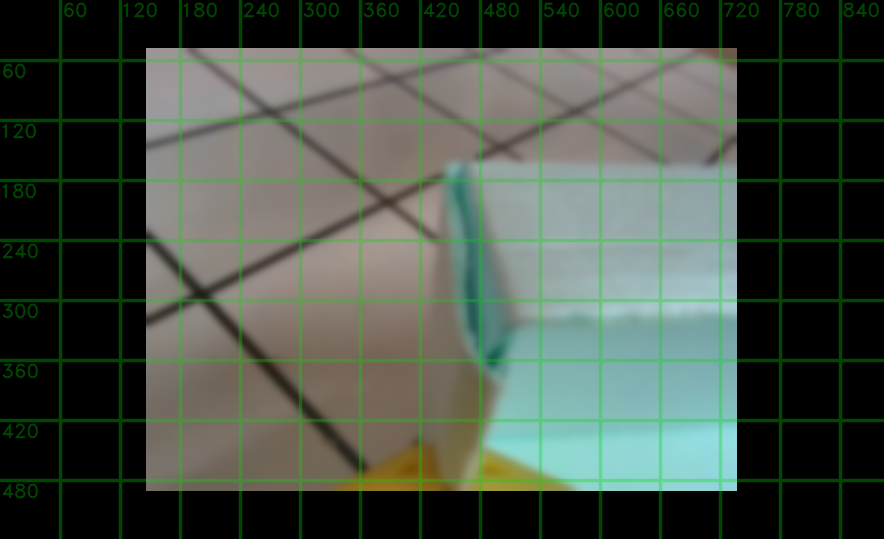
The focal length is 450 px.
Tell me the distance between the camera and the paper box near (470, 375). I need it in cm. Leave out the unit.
5.7
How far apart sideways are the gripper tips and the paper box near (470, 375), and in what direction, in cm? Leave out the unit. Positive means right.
0.3
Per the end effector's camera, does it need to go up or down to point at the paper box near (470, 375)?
up
